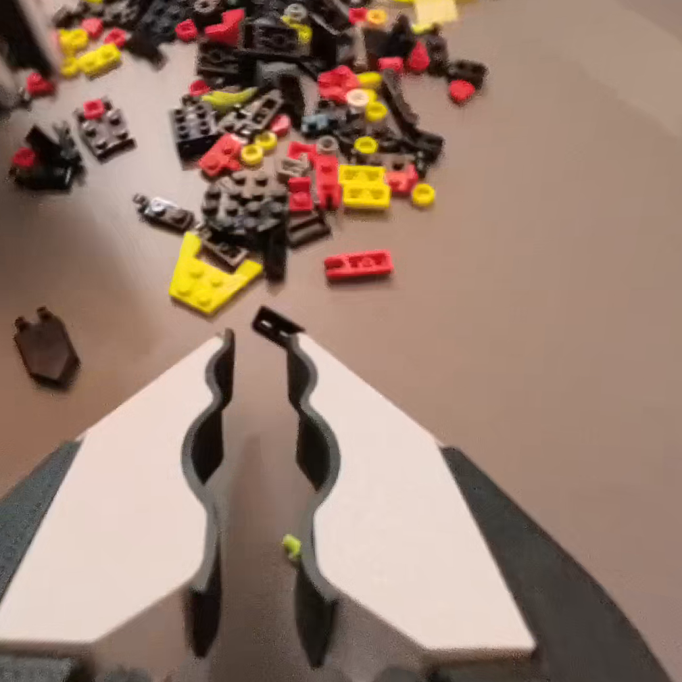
1. What's the depth to the yellow wedge plate @ x=208, y=279 in millimetres?
184 millimeters.
2. Could you estimate how far the grey worktop @ x=598, y=369 is from the camera in millimetres?
186 millimeters.
3. Depth check: which is nearer the camera, the spot at x=158, y=270 or the spot at x=119, y=97?
The spot at x=158, y=270.
4. How far away from the viewer does the spot at x=220, y=261 sit in millimetres?
191 millimeters.
5. What is the true 3D distance from the yellow wedge plate @ x=208, y=279 to the grey worktop @ x=598, y=369 in millimetres?
129 millimeters.
6. The spot at x=560, y=402 and the spot at x=499, y=147: which is further from the camera?
The spot at x=499, y=147.
7. Looking at this photo, what's the depth of the spot at x=642, y=80 in millimetres?
240 millimeters.
8. i need the depth for the spot at x=69, y=116
Report lengths in millimetres.
214 millimeters.
